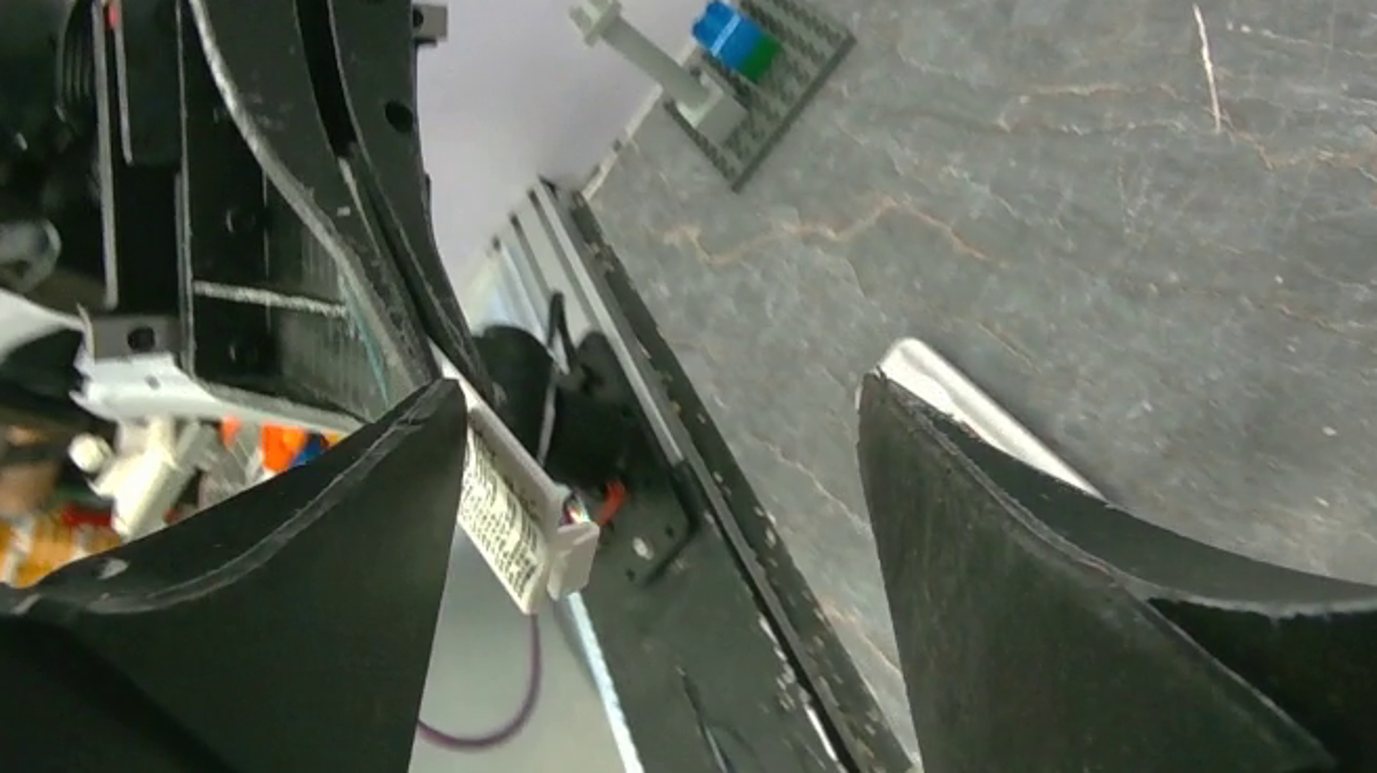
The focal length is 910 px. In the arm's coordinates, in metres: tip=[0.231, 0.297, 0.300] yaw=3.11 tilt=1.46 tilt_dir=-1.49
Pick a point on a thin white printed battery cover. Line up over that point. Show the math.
Thin white printed battery cover: pixel (539, 547)
Where the gripper would land: (1211, 626)
Offset right in the picture ≈ -0.015 m
Offset up in the picture ≈ -0.024 m (measured in the arm's xy plane; from this camera angle, the point appears above the landing spot)
Picture right, in the arm's axes = (cos(yaw), sin(yaw)) = (cos(3.11), sin(3.11)) = (-1.000, 0.032)
Picture up, in the arm's axes = (-sin(yaw), cos(yaw)) = (-0.032, -1.000)
Move = offset right * picture right + offset up * picture up = -0.015 * (-1.000, 0.032) + (-0.024) * (-0.032, -1.000) = (0.016, 0.024) m
Target = tip + move = (0.231, 0.297) + (0.016, 0.024) = (0.247, 0.321) m
Length of the move = sqrt(0.016^2 + 0.024^2) = 0.029 m
Lined up before the move (within 0.02 m)? 0.029 >= 0.02, so no
